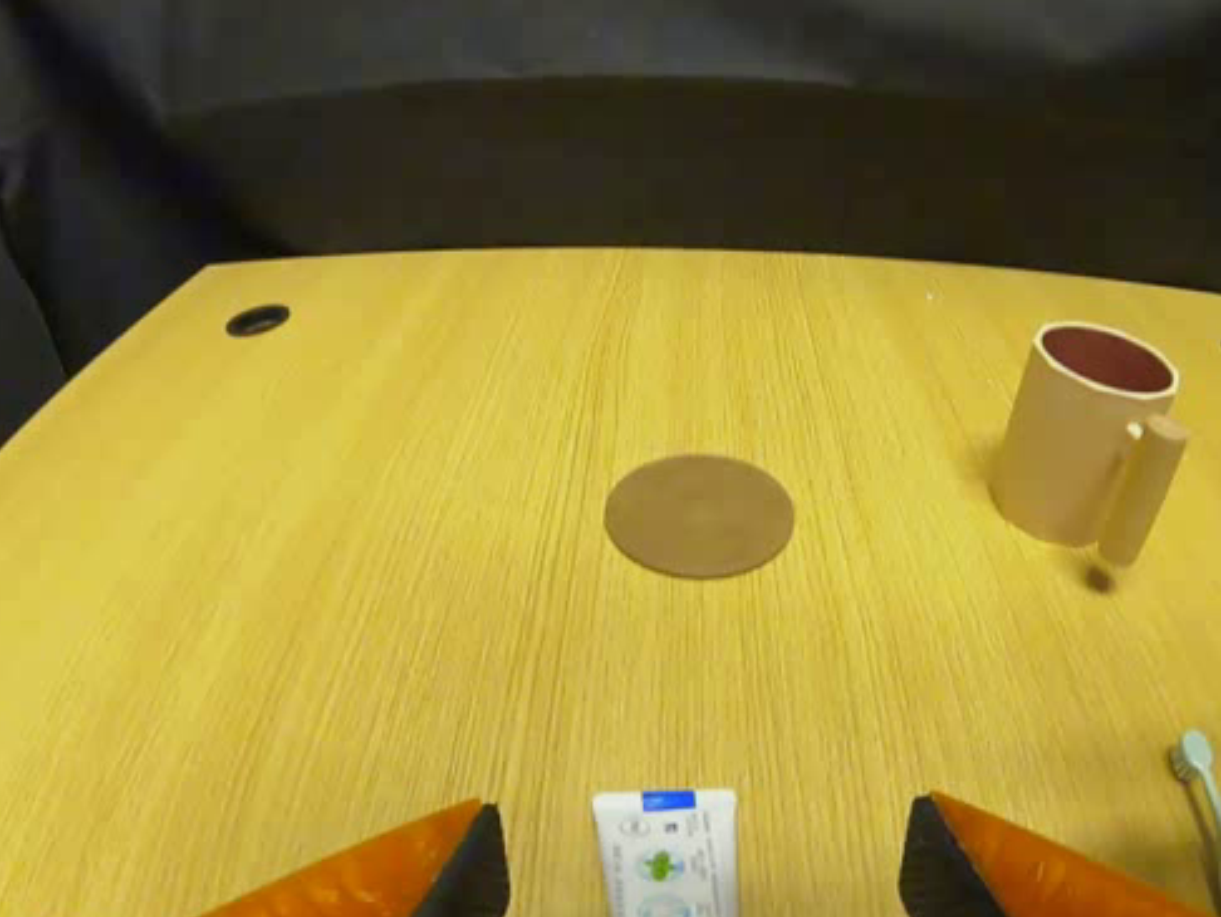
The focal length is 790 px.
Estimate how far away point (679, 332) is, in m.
0.482
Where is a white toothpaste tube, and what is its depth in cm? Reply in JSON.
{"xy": [662, 827], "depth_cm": 21.4}
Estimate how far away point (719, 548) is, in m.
0.324
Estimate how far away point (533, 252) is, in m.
0.585
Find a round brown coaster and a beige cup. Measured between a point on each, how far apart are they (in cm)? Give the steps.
Round brown coaster: at (694, 513), depth: about 34.0 cm
Beige cup: at (1086, 463), depth: about 31.4 cm
Gap in the image plane: about 16.9 cm
Depth gap = 34.0 - 31.4 = 2.6 cm
Distance = sqrt(gap in the image plane^2 + depth gap^2) = sqrt(16.9^2 + 2.6^2) = 17.1 cm
